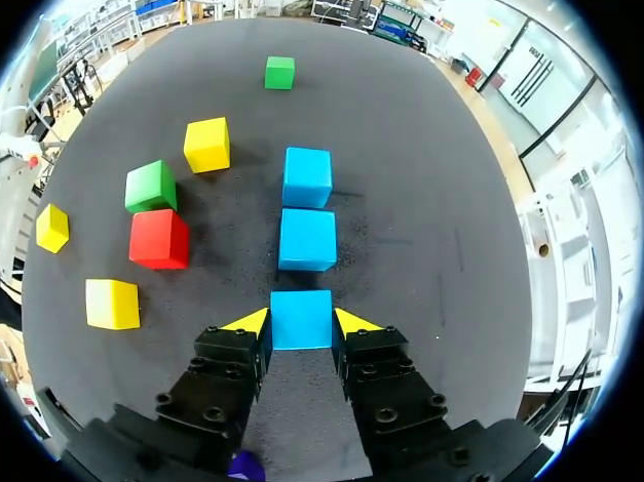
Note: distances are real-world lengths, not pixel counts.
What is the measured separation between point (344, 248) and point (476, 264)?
13.6 cm

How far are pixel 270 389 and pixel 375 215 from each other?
0.143 metres

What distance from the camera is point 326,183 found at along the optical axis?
0.425 ft

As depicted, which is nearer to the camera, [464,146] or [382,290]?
[382,290]

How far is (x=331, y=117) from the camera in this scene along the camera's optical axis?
189 millimetres

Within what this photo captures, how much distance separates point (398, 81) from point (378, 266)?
0.292 metres

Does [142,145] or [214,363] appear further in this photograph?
[142,145]

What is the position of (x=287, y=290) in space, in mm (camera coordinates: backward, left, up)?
(-133, 22, -31)

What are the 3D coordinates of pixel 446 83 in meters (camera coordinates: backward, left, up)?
(-0.312, -0.271, 0.328)

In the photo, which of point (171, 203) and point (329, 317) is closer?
point (329, 317)

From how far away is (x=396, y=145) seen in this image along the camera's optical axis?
7.63 inches

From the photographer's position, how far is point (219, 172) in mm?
148

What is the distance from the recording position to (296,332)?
96 millimetres

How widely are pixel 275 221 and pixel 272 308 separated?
0.215 ft

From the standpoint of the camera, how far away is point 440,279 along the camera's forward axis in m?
0.156

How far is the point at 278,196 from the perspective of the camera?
151 mm

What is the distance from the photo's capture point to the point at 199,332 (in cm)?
11.2

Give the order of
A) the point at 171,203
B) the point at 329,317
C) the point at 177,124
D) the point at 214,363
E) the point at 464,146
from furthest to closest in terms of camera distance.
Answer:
the point at 464,146 > the point at 177,124 > the point at 171,203 > the point at 329,317 > the point at 214,363

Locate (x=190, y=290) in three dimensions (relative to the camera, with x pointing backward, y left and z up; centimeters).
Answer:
(-11.8, 8.3, -3.3)

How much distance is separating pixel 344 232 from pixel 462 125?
28.6 cm

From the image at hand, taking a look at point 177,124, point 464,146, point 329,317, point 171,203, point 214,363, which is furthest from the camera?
point 464,146

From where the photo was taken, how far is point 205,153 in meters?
0.128

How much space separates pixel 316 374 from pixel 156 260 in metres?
0.118
